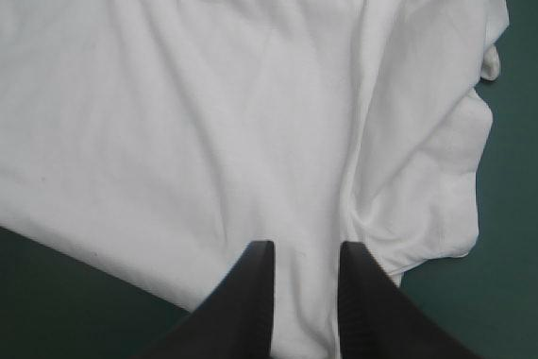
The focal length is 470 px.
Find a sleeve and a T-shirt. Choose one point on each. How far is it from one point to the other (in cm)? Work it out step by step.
Sleeve: at (427, 128), depth ~ 30.9 cm
T-shirt: at (206, 100), depth ~ 34.2 cm
Offset in the image plane ~ 15.5 cm
Depth offset = 34.2 - 30.9 = 3.3 cm
Total distance = sqrt(offset in the image plane**2 + depth offset**2) = sqrt(15.5**2 + 3.3**2) = 15.8 cm
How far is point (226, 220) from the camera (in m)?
0.315
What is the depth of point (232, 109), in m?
0.338
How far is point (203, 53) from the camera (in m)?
0.354
